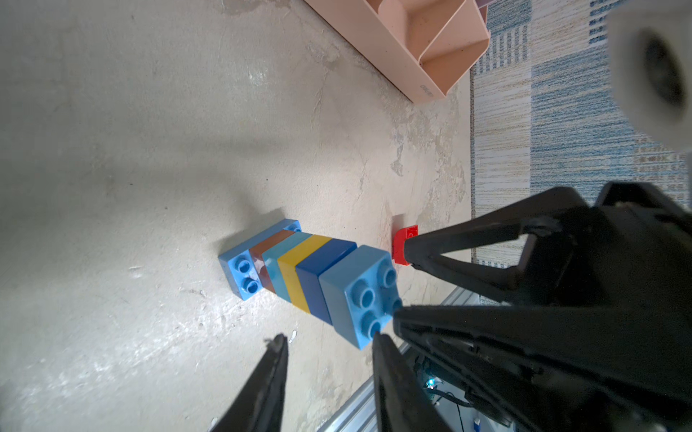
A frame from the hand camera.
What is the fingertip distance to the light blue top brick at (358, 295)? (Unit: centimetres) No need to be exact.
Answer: It measures 2 centimetres.
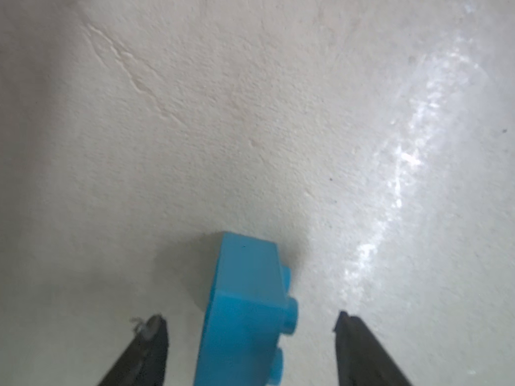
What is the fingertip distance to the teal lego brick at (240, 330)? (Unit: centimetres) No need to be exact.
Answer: It measures 2 centimetres.
